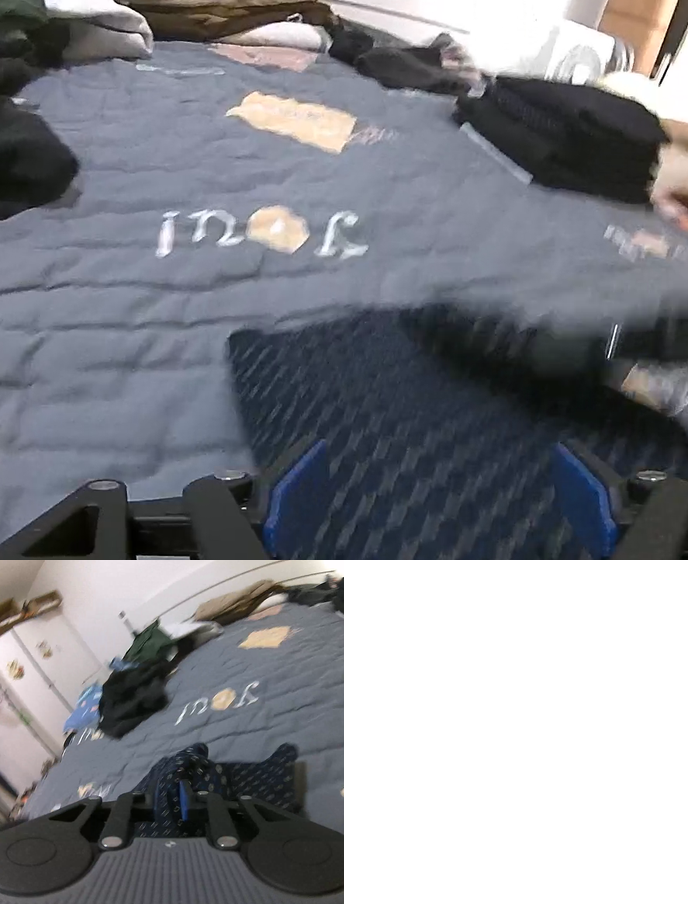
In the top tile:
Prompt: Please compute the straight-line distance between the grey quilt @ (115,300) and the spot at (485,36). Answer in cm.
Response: ~179.2 cm

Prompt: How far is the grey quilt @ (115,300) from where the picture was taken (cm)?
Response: 38.2 cm from the camera.

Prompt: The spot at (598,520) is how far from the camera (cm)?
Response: Roughly 8.9 cm.

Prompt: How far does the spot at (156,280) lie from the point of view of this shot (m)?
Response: 0.413 m, roughly.

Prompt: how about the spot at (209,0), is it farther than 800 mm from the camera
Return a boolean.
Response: true

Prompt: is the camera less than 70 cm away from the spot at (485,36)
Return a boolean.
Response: false

